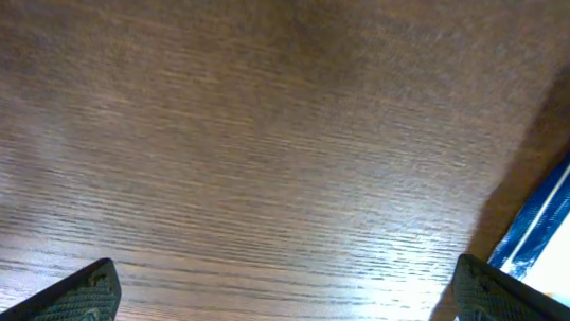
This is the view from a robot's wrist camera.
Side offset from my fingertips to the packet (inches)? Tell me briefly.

It comes to 4.8 inches right.

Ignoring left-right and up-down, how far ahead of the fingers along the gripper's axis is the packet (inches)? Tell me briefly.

Close to 1.8 inches.

